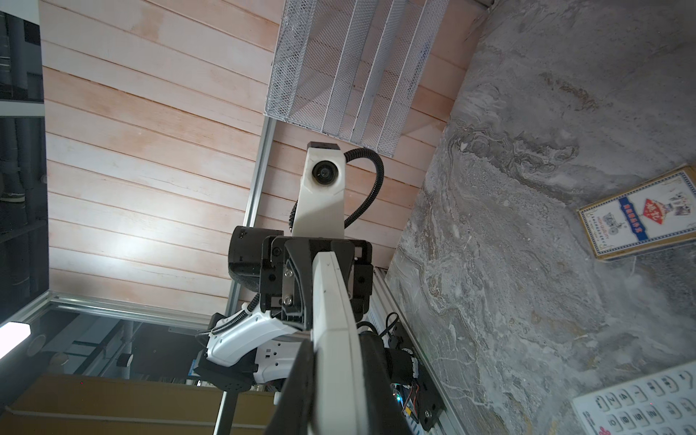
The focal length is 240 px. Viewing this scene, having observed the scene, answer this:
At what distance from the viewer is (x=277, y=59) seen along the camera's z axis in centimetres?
46.5

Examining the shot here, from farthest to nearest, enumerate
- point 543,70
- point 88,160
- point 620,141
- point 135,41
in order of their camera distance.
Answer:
point 88,160
point 135,41
point 543,70
point 620,141

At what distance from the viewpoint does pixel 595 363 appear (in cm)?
26.1

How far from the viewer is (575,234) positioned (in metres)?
0.304

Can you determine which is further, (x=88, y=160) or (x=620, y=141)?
(x=88, y=160)

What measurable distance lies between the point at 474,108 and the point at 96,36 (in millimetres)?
838

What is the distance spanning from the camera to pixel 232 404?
0.515 m

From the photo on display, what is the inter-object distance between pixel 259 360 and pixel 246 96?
55.1 centimetres

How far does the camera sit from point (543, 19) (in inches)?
16.32

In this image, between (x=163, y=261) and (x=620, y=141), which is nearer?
(x=620, y=141)

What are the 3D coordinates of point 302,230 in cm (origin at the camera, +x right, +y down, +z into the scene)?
(-2.8, 1.4, 22.4)

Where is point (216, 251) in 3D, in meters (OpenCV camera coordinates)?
(-0.340, 0.102, 0.715)

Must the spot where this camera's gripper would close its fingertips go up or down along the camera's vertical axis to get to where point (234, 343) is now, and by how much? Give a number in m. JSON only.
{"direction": "down", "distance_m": 0.142}

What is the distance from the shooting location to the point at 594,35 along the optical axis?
1.099 feet

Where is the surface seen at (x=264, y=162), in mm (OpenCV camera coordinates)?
(-174, -123, 623)

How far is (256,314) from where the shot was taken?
1.186 feet

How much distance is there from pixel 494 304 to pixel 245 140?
62.7 centimetres

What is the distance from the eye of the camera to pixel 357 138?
22.88 inches

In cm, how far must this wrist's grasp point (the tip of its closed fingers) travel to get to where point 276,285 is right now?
12.4

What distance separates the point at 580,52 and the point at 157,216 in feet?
3.016

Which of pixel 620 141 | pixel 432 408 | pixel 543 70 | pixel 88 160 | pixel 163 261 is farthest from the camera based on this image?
pixel 163 261

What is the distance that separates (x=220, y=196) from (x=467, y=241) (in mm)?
610

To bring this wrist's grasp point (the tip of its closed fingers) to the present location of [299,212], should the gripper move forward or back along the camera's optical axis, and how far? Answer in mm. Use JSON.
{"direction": "forward", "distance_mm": 124}

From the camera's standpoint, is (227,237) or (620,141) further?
(227,237)

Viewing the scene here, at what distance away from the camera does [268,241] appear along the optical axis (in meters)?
0.213

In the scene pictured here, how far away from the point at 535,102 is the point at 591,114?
0.305ft

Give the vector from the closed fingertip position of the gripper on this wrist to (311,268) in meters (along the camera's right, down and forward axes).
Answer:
(-0.013, -0.016, 0.069)
